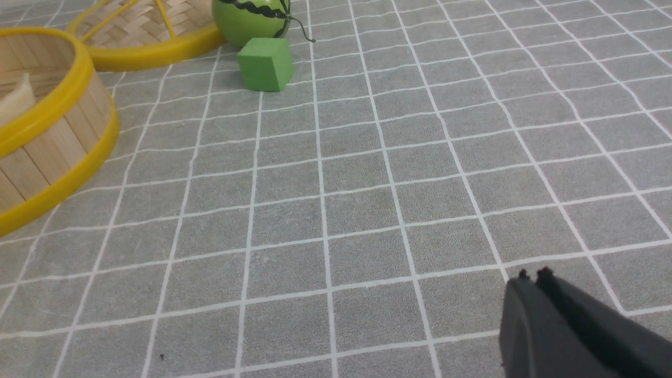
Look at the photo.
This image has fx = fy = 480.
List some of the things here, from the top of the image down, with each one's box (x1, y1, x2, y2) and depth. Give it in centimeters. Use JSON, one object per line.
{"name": "yellow rimmed wooden basket", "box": [66, 0, 225, 71], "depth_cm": 50.6}
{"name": "yellow rimmed wooden basket", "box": [0, 27, 119, 236], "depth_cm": 33.4}
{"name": "green cube", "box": [237, 38, 294, 92], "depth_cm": 40.9}
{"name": "beige object", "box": [0, 72, 36, 127], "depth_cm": 37.4}

